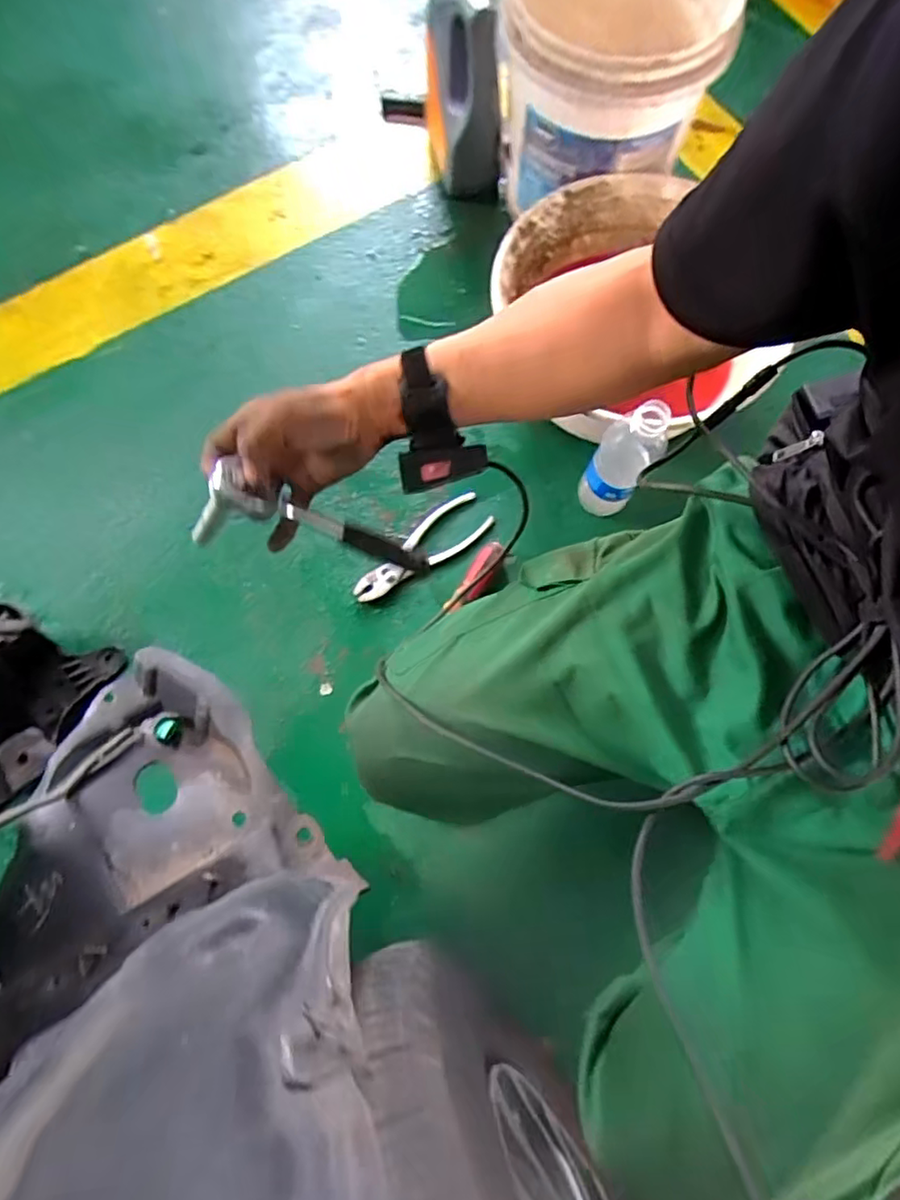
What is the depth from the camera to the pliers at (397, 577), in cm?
77.3
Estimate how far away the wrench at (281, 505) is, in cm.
51.2
